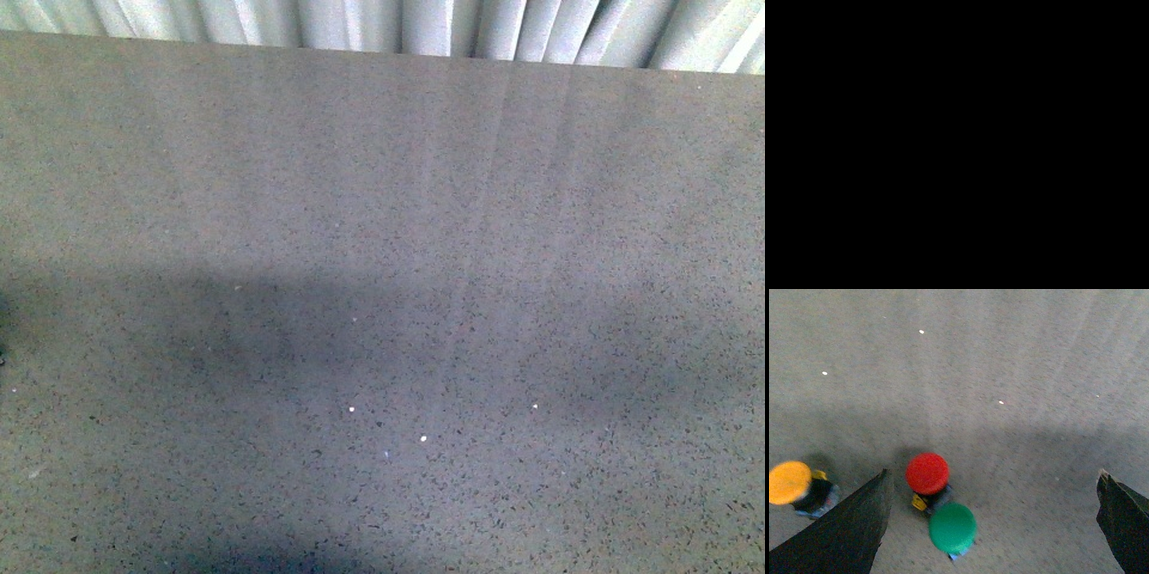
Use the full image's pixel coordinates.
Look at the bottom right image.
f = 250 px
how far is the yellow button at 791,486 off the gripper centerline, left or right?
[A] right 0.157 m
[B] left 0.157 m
[B] left 0.157 m
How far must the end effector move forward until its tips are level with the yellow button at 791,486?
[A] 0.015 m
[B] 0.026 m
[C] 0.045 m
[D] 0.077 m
[D] 0.077 m
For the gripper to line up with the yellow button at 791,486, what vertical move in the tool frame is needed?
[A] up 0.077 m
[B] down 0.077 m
[B] down 0.077 m
